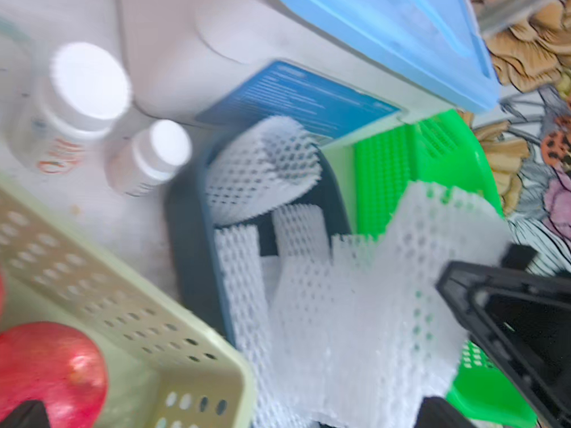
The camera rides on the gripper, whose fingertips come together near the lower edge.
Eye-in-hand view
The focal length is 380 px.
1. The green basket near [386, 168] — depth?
Roughly 46 cm from the viewpoint.
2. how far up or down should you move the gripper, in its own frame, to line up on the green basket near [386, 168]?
It's 8 cm down.
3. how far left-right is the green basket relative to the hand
18 cm to the right, more or less.
